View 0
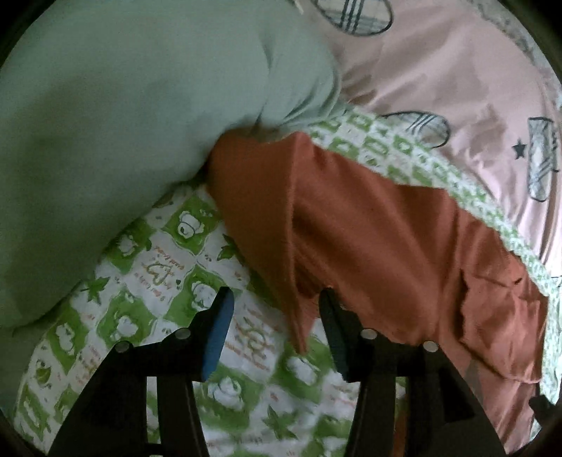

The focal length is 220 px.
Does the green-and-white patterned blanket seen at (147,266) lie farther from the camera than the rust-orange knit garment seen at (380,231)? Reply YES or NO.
NO
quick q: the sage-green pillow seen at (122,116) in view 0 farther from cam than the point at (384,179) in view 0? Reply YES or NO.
NO
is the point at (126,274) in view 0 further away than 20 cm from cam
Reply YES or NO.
NO
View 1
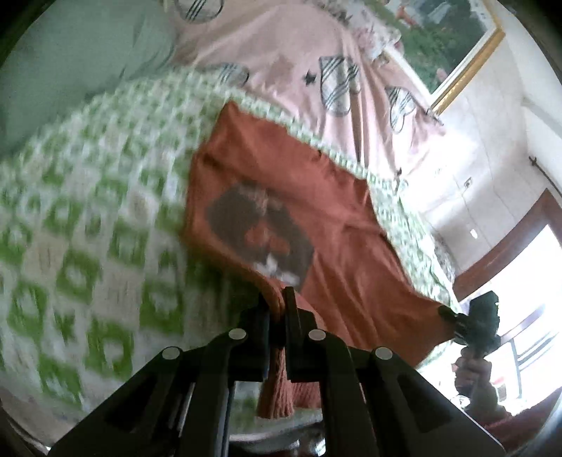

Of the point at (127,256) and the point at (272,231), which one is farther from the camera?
point at (272,231)
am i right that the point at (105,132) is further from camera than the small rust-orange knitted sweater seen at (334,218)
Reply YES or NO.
NO
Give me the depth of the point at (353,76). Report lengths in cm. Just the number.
51.5
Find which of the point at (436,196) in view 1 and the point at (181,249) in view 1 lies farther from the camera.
point at (436,196) in view 1
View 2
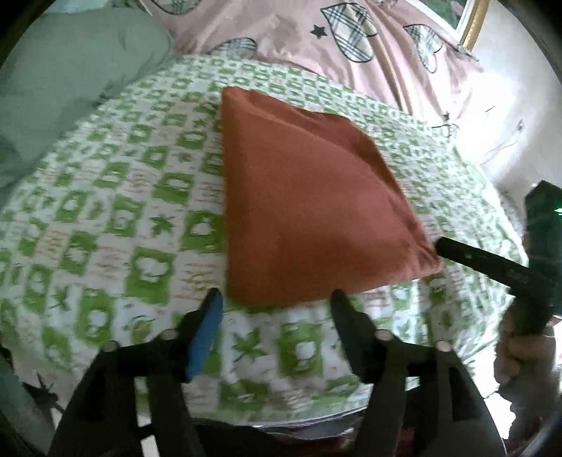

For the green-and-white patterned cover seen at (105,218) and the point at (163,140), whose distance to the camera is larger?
point at (163,140)
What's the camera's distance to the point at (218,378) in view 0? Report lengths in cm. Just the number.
10.2
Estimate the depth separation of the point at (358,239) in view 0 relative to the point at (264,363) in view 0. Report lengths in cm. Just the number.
4.4
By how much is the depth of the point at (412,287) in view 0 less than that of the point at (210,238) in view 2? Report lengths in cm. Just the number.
3.5
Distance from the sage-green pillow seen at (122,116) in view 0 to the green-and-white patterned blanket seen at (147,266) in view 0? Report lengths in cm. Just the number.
9.8
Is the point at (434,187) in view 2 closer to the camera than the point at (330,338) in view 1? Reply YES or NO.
NO
